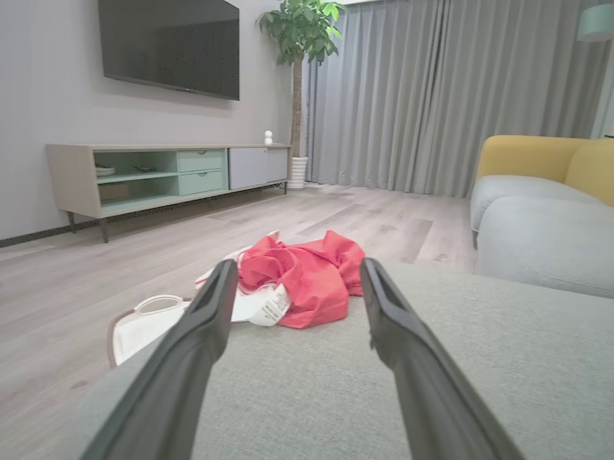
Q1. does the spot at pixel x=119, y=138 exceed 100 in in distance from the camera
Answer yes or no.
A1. no

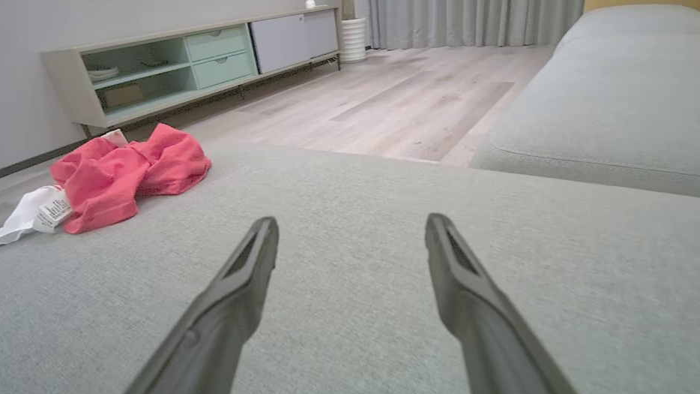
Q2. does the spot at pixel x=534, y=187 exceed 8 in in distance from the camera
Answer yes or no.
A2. yes

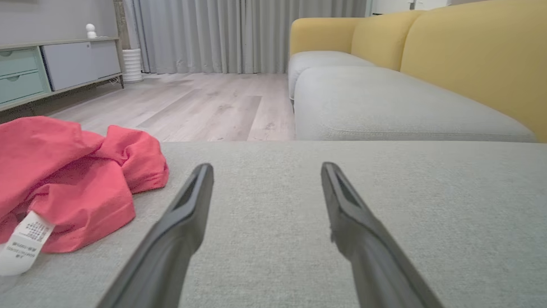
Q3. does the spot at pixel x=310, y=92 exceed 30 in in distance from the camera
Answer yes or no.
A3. yes

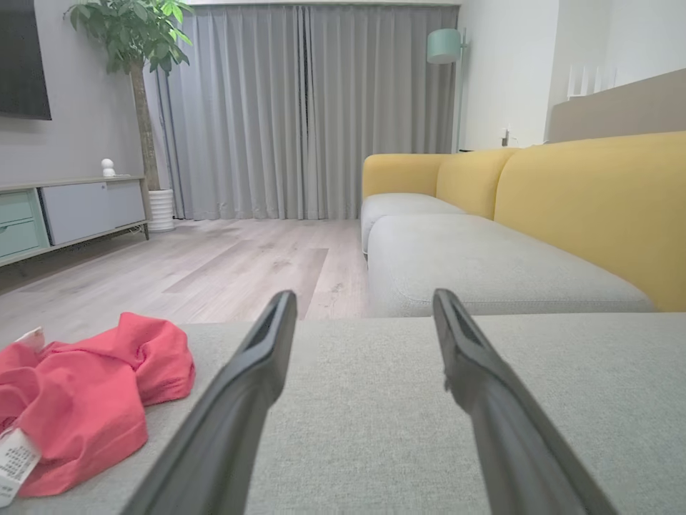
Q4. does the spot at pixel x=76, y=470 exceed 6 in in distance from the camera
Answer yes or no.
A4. yes

